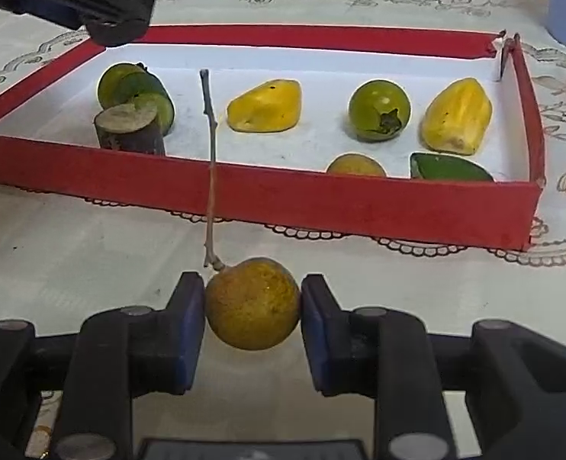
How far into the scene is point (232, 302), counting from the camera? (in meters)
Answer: It's roughly 0.126 meters from the lens.
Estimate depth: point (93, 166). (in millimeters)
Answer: 272 millimeters.
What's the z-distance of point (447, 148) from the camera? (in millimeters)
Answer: That's 302 millimeters.
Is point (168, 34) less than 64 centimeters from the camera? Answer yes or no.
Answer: yes
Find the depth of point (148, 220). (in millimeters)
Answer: Maybe 274 millimeters.
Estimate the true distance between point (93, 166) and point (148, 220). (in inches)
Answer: Just about 1.5 inches.
